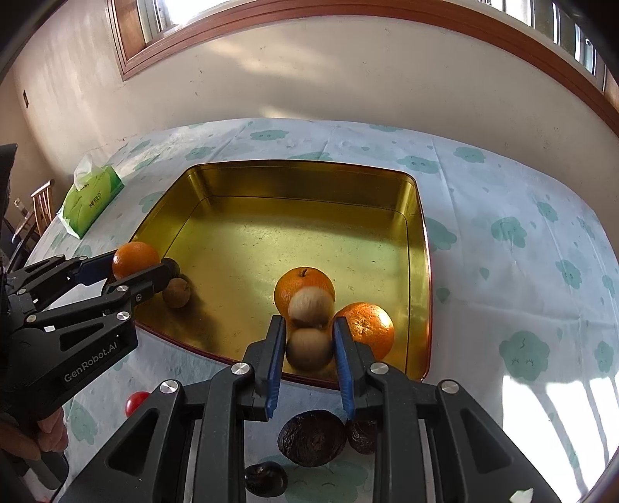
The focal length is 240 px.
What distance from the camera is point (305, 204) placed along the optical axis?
0.24m

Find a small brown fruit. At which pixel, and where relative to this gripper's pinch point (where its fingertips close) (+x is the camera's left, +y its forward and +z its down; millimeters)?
[177,292], offset (107, 43, -12)

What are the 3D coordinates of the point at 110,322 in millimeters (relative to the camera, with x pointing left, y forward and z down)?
(89, 78, 27)

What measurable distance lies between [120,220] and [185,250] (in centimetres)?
17.2

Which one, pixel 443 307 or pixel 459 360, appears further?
pixel 443 307

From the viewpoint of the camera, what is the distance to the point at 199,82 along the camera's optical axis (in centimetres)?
46.6

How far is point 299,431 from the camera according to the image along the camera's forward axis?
104mm

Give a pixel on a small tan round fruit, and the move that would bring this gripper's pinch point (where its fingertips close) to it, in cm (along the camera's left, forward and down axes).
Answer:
[310, 346], offset (0.0, -2.5, 0.2)

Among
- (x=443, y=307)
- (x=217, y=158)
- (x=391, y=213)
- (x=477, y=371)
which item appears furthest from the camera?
(x=217, y=158)

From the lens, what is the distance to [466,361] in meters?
0.14

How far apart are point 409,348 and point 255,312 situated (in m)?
0.12

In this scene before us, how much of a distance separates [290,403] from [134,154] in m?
0.63

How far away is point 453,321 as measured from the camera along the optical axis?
0.16 m

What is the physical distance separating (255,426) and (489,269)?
23.6 centimetres

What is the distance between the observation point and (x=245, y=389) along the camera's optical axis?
7.0 cm

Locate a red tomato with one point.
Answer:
(136, 401)

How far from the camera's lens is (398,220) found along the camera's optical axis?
221 mm

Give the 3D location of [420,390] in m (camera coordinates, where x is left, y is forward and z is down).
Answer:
(-0.038, 0.066, 0.043)

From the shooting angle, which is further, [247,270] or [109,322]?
[247,270]

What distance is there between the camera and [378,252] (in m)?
0.20
